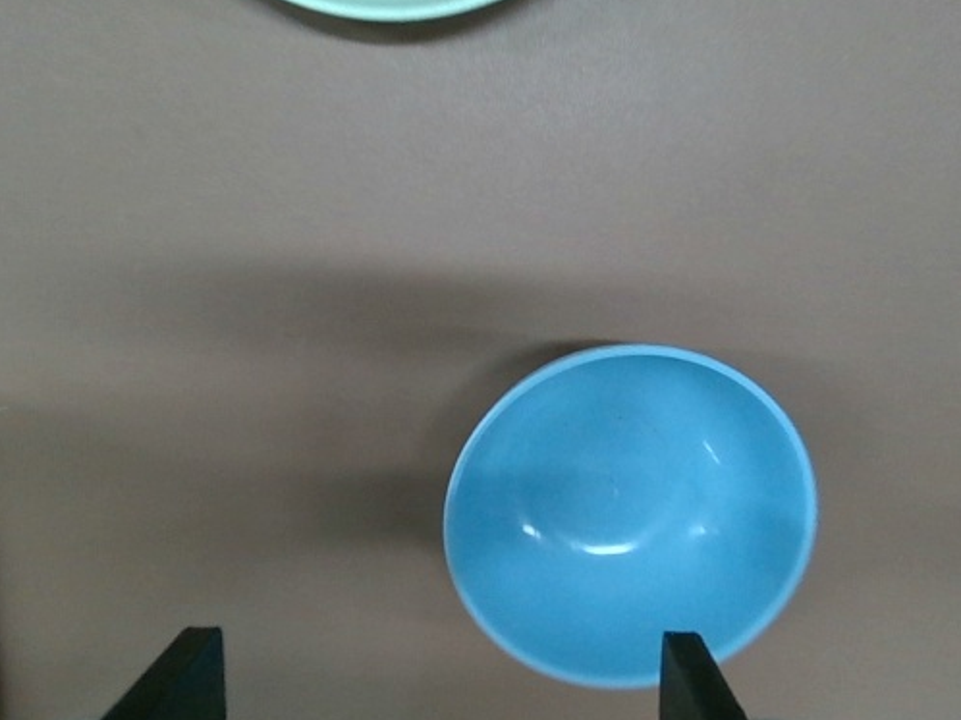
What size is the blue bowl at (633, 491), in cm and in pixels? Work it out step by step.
Real size ≈ 13.6 cm
Opposite edges: (444, 517), (815, 517)
Size in the image = 815 − 444 = 371 px
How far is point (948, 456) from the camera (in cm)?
32.8
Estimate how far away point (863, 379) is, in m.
0.318
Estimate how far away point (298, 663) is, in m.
0.342
